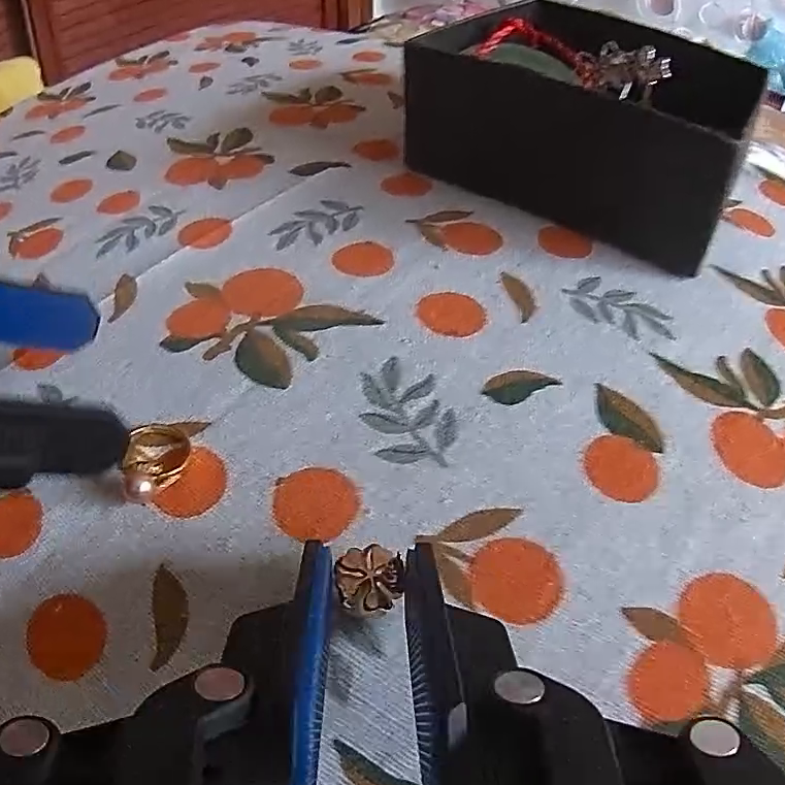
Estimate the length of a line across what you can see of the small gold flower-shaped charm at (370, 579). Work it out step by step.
Real span ~ 1.4 cm
Endpoints: (363, 547), (378, 613)
Apparent span = sqrt((378 - 363)**2 + (613 - 547)**2) = 68 px
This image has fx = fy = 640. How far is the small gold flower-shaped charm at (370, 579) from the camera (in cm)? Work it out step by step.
Distance = focal length * real span / apparent span = 640 * 1.4 / 68 = 13.2 cm
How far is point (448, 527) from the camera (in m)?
0.144
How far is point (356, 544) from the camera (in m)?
0.142
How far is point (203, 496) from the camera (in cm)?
15.1
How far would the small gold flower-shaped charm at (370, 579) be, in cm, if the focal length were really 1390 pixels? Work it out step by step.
Distance = focal length * real span / apparent span = 1390 * 1.4 / 68 = 28.6 cm
